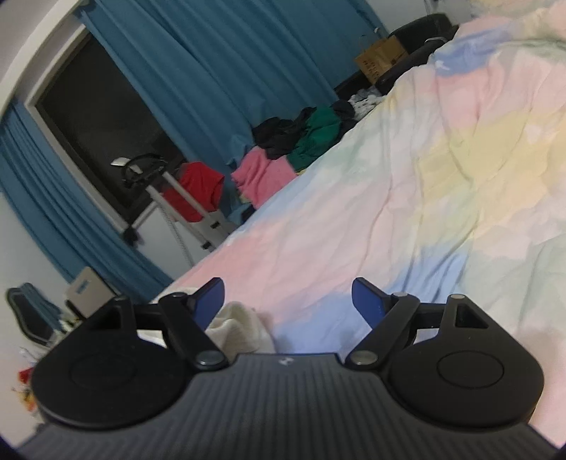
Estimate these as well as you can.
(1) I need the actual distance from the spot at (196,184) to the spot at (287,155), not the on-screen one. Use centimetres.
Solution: 50.5 centimeters.
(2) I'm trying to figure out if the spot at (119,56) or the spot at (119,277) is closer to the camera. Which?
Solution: The spot at (119,56).
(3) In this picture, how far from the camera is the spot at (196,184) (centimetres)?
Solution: 132.8 centimeters.
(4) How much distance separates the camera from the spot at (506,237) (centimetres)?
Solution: 19.7 centimeters.
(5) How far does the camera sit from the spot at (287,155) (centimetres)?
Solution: 129.1 centimeters.
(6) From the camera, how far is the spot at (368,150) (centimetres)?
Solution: 51.0 centimeters.
